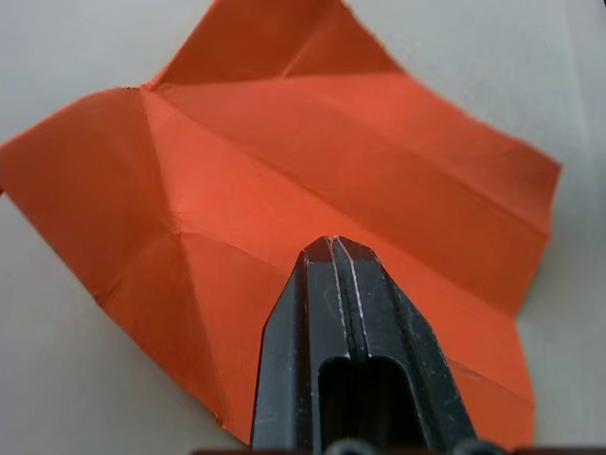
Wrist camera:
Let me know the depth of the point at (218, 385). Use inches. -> 3.3 in.
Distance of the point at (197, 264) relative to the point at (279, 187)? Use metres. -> 0.043 m.
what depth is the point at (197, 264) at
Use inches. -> 3.8 in.
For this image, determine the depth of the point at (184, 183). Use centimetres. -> 10.9 cm.
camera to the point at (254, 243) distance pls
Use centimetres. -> 10.9 cm.
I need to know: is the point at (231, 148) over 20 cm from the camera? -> No.
